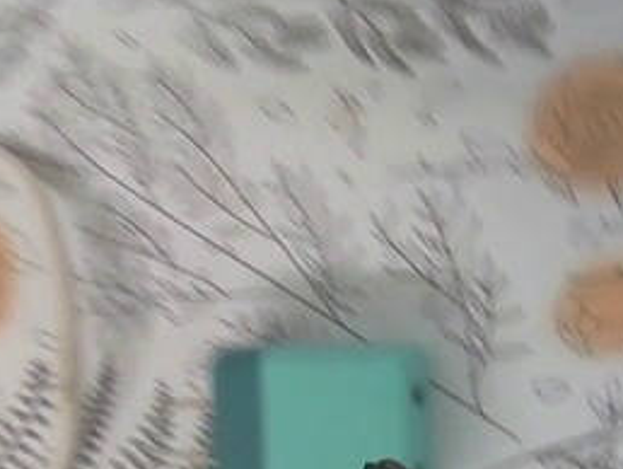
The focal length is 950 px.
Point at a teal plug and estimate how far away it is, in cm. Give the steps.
Position in the image: (305, 412)
Endpoints: (216, 439), (428, 439)
Size in pixels = 428 - 216 = 212 px
Physical size ≈ 4.7 cm
Depth = focal length × physical size / size in pixels = 950 × 4.7 / 212 = 21.1 cm
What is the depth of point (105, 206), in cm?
25.7
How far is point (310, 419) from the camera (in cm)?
20.5
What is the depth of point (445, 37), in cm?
21.3
